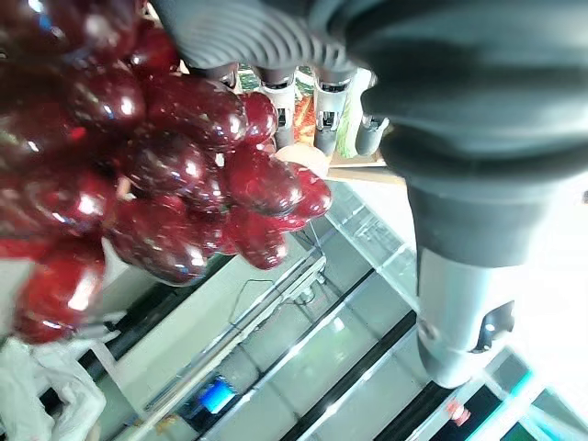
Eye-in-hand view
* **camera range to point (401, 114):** 6.3 centimeters
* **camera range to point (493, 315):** 10.5 centimeters
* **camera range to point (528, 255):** 7.9 centimeters
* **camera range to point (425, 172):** 6.9 centimeters
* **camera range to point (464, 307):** 9.8 centimeters
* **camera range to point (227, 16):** 6.5 centimeters
